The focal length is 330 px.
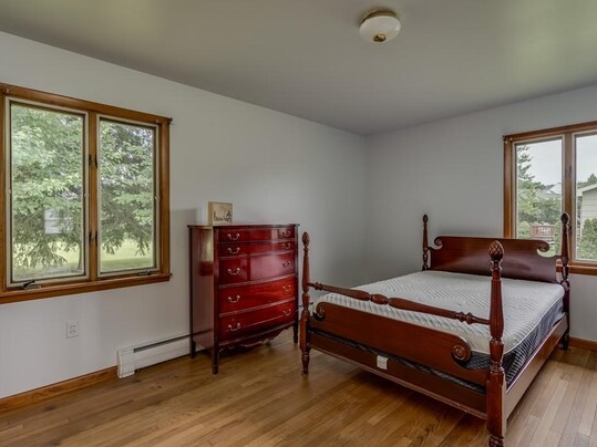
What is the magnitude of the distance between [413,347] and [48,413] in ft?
7.93

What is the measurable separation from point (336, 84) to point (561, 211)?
259 cm

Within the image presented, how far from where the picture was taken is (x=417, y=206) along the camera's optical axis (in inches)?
169

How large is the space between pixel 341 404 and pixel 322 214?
250cm

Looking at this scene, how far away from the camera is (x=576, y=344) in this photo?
309 centimetres

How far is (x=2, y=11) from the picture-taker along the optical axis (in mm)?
2067

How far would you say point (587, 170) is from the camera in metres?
3.05

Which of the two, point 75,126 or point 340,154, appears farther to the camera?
point 340,154

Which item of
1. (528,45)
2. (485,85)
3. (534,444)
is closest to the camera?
(534,444)

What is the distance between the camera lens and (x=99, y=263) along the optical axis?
2.71m

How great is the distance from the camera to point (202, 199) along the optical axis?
10.6 ft

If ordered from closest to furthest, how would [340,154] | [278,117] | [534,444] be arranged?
1. [534,444]
2. [278,117]
3. [340,154]

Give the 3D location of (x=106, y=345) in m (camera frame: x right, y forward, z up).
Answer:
(-1.50, 2.71, -0.97)

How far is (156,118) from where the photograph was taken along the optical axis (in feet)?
9.61

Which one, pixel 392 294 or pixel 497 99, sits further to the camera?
pixel 497 99

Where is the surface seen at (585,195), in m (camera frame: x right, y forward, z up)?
(2.79, 3.06, 0.27)

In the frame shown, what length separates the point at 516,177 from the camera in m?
3.51

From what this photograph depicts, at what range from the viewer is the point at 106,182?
2.75m

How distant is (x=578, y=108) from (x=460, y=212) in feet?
4.92

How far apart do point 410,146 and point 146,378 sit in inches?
154

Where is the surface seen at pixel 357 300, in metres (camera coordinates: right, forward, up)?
(0.44, 2.46, -0.58)

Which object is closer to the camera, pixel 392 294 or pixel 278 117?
pixel 392 294

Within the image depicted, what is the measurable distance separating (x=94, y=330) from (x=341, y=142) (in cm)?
353
